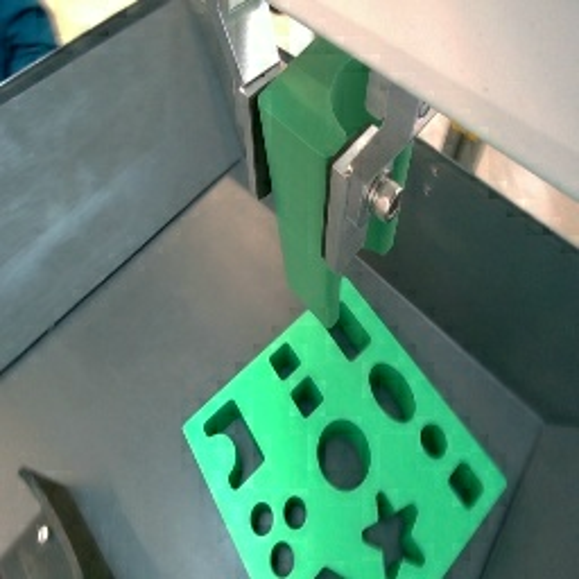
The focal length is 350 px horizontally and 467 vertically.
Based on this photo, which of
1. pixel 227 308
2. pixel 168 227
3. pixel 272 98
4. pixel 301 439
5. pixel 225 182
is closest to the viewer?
pixel 272 98

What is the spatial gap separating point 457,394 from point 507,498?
0.092 metres

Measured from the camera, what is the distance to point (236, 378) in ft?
1.266

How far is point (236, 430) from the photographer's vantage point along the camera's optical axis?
0.406m

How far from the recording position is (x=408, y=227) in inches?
16.43

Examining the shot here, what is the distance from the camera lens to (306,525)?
324 mm

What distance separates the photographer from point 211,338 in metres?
0.462

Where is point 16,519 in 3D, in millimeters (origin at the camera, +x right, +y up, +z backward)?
(-288, -187, -379)

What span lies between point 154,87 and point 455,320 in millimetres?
486

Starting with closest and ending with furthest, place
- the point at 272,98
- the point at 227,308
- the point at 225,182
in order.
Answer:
the point at 272,98 < the point at 227,308 < the point at 225,182

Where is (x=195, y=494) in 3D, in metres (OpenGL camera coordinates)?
(-0.096, -0.169, -0.386)

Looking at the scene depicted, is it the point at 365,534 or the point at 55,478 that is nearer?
the point at 365,534

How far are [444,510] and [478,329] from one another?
0.167 metres

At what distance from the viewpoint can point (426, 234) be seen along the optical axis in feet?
1.316

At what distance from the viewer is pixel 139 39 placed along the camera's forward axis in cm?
51.1

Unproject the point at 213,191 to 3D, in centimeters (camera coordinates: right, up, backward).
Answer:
(-11.2, 11.9, -56.8)

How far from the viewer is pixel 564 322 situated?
334mm

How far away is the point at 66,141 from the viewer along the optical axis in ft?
1.535

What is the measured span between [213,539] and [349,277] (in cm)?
29.5

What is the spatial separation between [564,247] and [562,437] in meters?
0.171

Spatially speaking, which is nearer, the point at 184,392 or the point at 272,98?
the point at 272,98

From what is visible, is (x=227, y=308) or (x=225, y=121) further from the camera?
(x=225, y=121)

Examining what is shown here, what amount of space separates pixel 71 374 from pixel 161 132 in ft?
0.940
